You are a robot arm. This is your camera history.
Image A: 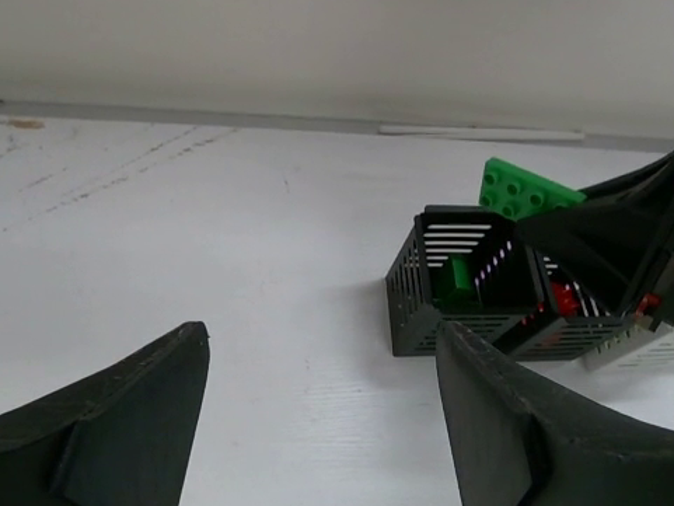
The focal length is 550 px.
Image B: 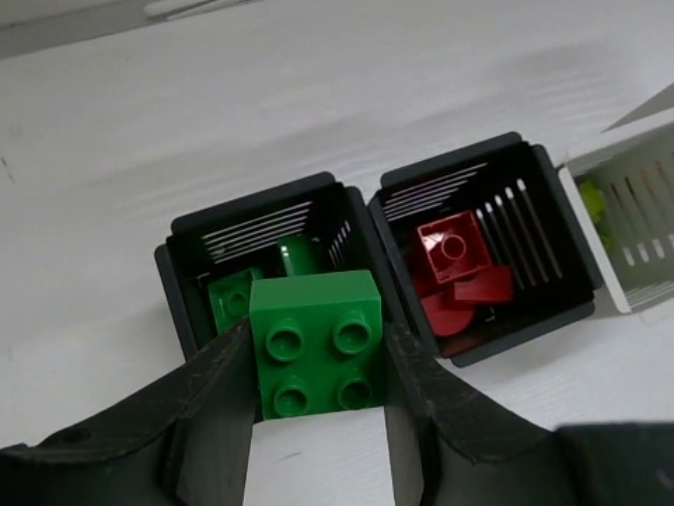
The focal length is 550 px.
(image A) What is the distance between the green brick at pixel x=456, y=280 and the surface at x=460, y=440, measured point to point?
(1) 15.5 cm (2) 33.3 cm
(2)

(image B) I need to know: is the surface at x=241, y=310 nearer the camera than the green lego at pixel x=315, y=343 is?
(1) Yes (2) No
(2)

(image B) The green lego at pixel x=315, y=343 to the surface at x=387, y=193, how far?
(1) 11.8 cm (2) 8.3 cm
(1)

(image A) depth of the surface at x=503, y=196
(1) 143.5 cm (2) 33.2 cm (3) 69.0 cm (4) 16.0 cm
(2)

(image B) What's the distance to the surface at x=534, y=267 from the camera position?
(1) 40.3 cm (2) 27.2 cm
(2)

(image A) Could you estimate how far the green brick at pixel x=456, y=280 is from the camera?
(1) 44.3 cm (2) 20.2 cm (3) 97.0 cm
(1)

